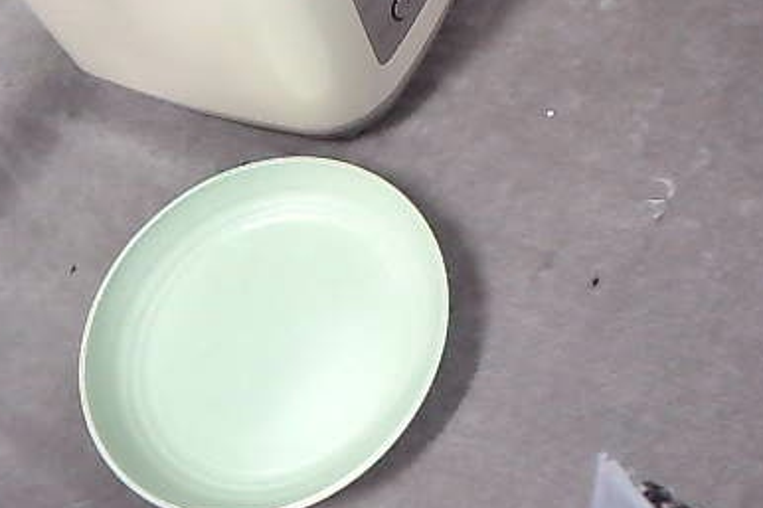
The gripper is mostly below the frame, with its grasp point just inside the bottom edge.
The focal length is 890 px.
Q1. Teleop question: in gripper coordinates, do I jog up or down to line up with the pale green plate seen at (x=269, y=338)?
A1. down

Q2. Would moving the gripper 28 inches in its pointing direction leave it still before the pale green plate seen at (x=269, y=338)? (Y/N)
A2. N

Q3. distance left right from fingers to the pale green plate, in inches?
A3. 0.6 inches left

